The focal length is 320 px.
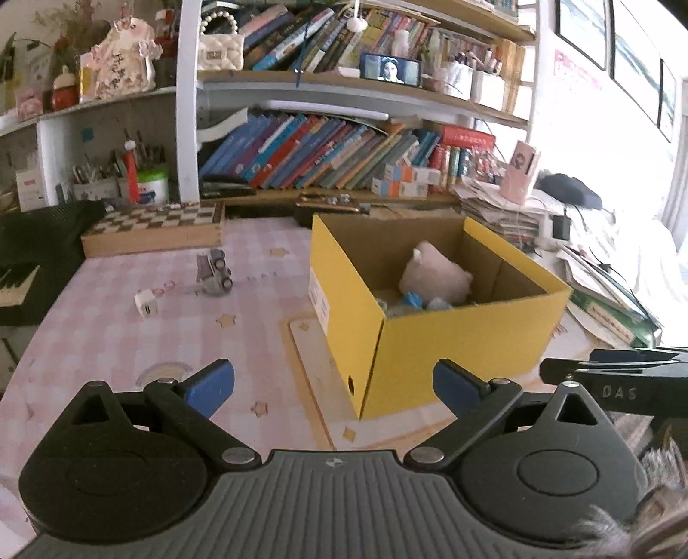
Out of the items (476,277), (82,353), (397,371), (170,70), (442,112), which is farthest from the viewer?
(442,112)

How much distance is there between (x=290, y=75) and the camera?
1.845 ft

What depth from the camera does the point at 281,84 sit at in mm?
618

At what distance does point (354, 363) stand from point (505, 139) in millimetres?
1096

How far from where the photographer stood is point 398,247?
42.9 cm

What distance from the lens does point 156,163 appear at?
2.397ft

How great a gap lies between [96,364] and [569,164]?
185.8 centimetres

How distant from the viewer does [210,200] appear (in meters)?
0.652

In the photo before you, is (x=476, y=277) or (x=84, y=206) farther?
(x=84, y=206)

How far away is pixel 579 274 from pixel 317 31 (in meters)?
0.763

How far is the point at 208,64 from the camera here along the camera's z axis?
499mm

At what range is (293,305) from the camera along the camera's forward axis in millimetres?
417

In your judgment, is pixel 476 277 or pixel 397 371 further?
pixel 476 277

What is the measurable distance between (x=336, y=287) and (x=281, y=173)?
51.3 centimetres

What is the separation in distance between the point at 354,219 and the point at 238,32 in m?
0.520

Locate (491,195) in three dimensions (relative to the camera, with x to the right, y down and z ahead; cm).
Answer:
(40.1, -22.8, 71.6)

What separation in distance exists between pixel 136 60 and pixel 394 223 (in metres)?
0.588

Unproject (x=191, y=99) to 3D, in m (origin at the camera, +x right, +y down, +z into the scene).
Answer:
(-0.278, -0.368, 0.514)

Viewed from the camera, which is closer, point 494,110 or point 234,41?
point 234,41

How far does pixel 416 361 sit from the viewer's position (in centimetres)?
24.3

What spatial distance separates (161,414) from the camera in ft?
0.244

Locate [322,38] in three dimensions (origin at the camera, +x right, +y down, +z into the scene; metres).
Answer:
(-0.023, -0.577, 0.585)

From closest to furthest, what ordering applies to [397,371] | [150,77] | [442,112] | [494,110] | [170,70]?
[397,371] → [150,77] → [170,70] → [494,110] → [442,112]
